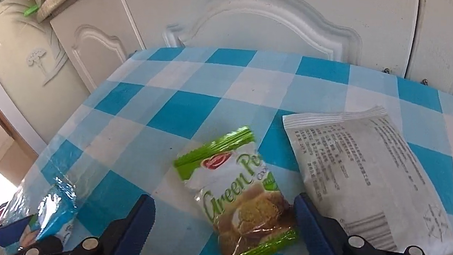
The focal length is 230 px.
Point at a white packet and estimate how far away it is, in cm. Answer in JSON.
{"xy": [363, 176], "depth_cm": 11.3}
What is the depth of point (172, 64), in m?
0.28
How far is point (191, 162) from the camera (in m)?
0.14
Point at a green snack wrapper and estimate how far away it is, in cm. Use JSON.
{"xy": [231, 184], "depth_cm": 12.7}
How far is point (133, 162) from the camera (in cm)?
18.3
